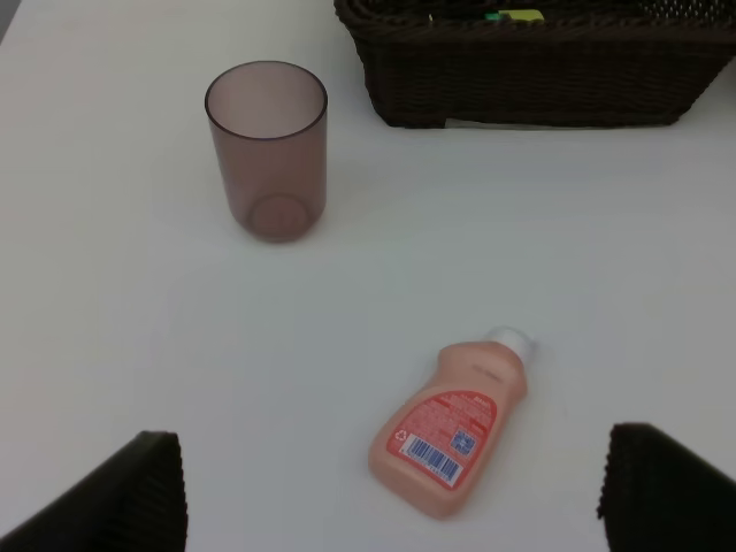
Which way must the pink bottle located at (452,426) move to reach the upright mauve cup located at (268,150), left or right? Left
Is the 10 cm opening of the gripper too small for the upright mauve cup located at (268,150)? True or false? False
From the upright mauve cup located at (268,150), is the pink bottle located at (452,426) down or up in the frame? Down
